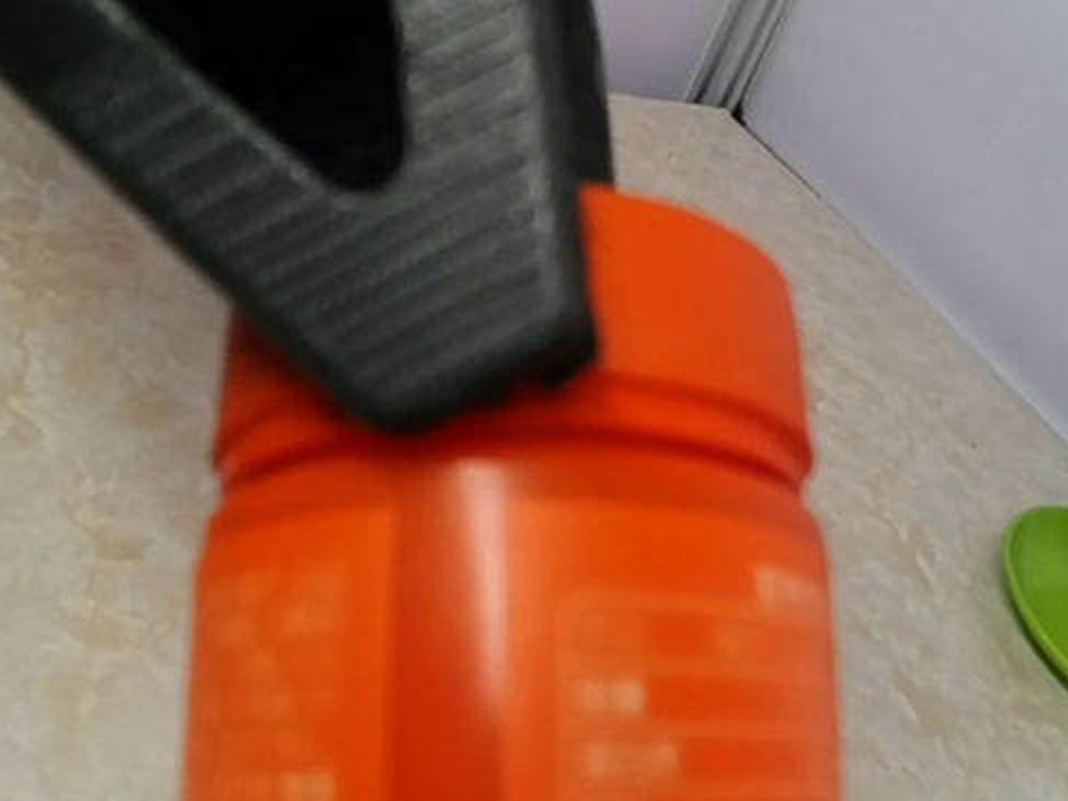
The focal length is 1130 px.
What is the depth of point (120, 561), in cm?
36.1
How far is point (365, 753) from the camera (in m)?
0.064
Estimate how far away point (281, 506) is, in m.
0.074
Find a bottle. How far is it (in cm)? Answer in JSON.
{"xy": [515, 663], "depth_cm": 6.4}
